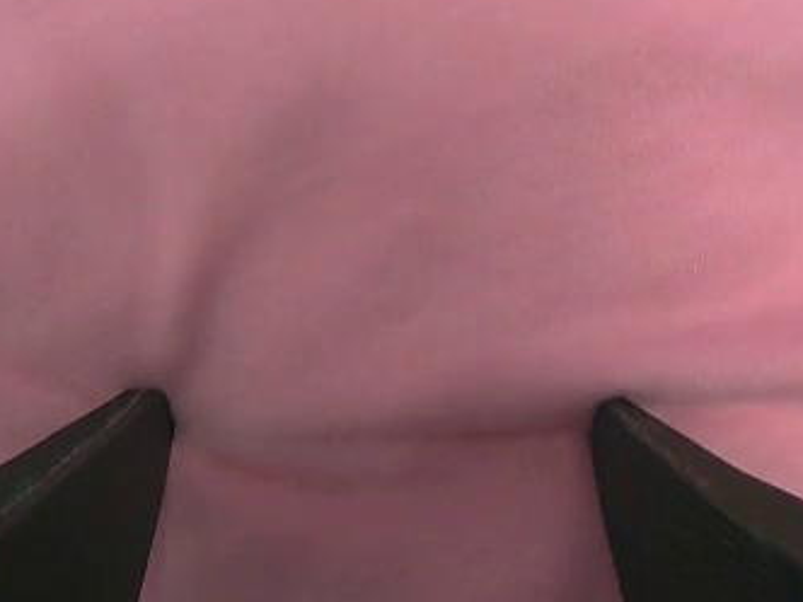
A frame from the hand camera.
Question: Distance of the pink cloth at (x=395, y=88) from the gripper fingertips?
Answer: Close to 2.0 in.

